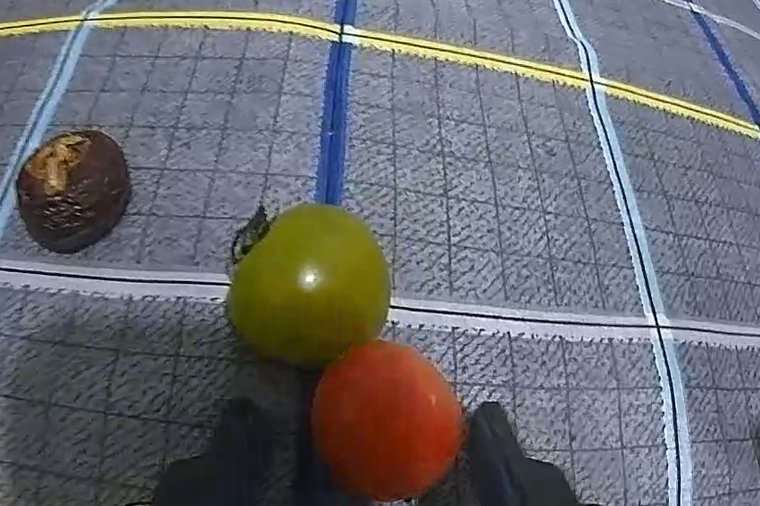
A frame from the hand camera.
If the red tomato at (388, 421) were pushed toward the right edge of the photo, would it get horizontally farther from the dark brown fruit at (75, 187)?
Yes
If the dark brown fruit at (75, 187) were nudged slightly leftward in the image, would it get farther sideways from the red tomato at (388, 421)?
Yes
